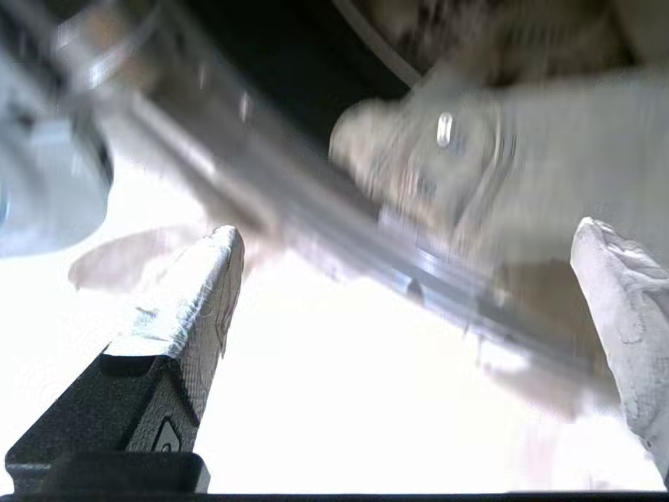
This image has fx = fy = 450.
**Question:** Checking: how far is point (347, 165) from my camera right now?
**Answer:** About 30.9 centimetres

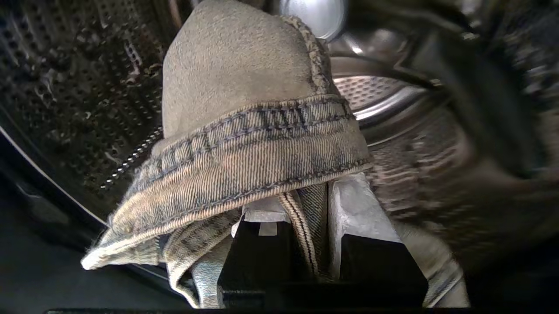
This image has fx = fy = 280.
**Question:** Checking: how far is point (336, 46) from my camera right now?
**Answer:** About 50.5 centimetres

